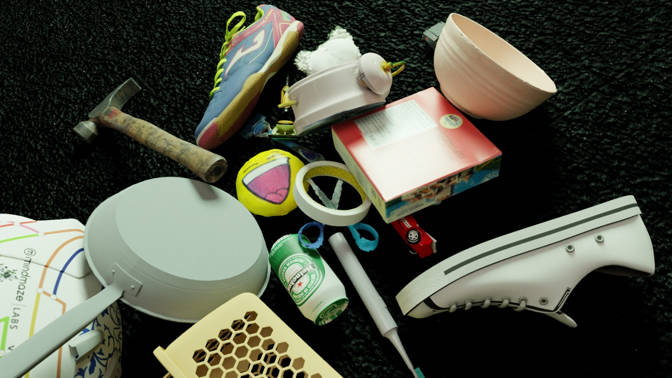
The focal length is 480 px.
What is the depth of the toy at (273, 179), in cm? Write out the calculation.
Edges: (235, 183), (294, 182)
Physical size parallel to the image plane ~ 7.4 cm
Size in the image = sqrt((294 - 235)**2 + (183 - 182)**2) = 59 px
Distance = focal length * physical size / size in the image = 480 * 7.4 / 59 = 60.2 cm
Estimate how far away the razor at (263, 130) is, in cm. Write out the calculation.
Edges: (243, 129), (324, 158)
Physical size parallel to the image plane ~ 11.7 cm
Size in the image = sqrt((324 - 243)**2 + (158 - 129)**2) = 86 px
Distance = focal length * physical size / size in the image = 480 * 11.7 / 86 = 65.3 cm
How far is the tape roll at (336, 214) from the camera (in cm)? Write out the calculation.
Edges: (294, 199), (369, 199)
Physical size parallel to the image plane ~ 8.9 cm
Size in the image = 369 - 294 = 75 px
Distance = focal length * physical size / size in the image = 480 * 8.9 / 75 = 57.0 cm
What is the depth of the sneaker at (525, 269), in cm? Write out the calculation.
Edges: (401, 312), (647, 230)
Physical size parallel to the image plane ~ 25.1 cm
Size in the image = sqrt((647 - 401)**2 + (312 - 230)**2) = 259 px
Distance = focal length * physical size / size in the image = 480 * 25.1 / 259 = 46.5 cm
